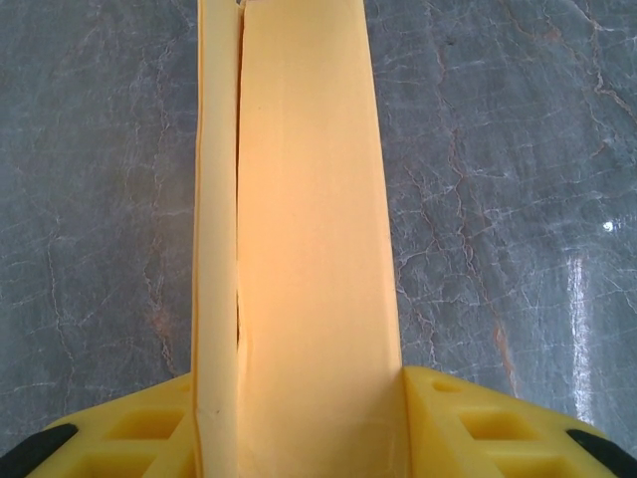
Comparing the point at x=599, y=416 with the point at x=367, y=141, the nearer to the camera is the point at x=367, y=141.
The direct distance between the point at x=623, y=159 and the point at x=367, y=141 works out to 0.186 meters.
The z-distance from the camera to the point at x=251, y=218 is 0.093 meters.
